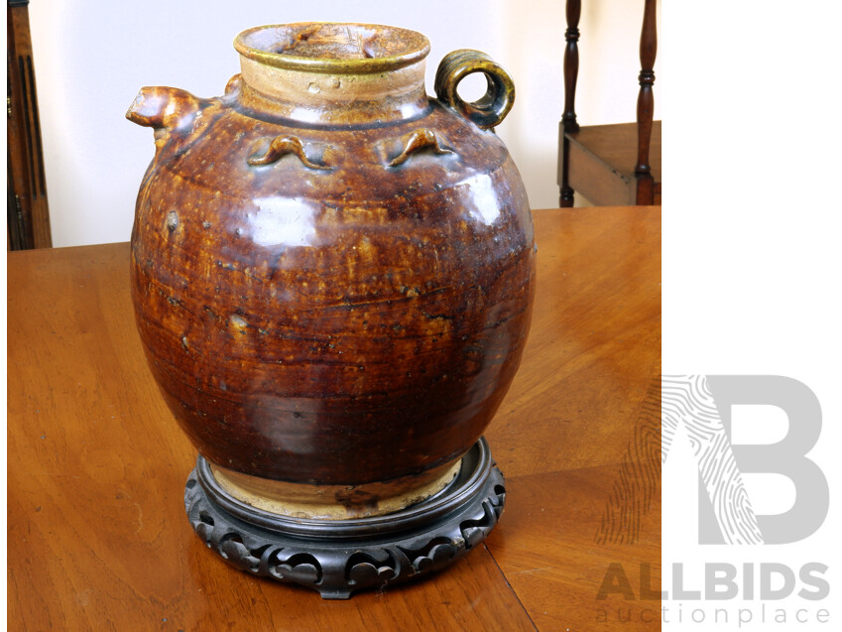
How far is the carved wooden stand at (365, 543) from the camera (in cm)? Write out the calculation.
Endpoints: (191, 527), (504, 506)
True span ≈ 26.1 cm
Span in pixels = √((504 − 191)² + (527 − 506)²) = 314 px
Focal length ≈ 1130 px
Depth = focal length × true span ÷ span in pixels = 1130 × 26.1 ÷ 314 = 93.9 cm
